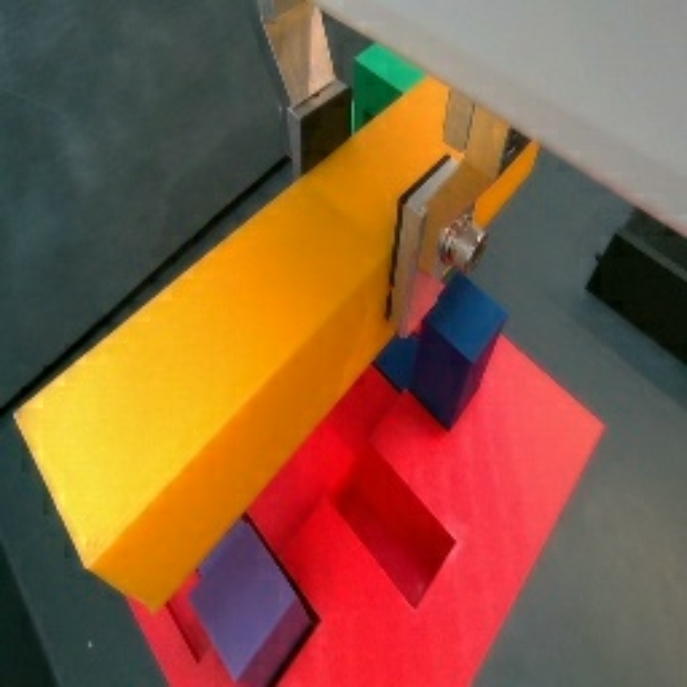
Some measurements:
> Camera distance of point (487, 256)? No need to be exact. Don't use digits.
Thirty-six centimetres.
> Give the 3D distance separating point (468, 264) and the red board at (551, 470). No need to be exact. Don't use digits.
Sixteen centimetres.
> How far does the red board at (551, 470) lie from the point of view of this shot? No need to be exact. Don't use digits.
Twenty-three centimetres.
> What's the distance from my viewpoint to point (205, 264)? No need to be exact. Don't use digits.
Eleven centimetres.
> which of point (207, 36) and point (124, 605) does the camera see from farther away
Point (207, 36).
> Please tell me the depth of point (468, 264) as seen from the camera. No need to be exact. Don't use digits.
Eleven centimetres.
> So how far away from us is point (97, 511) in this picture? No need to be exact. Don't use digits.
Eight centimetres.
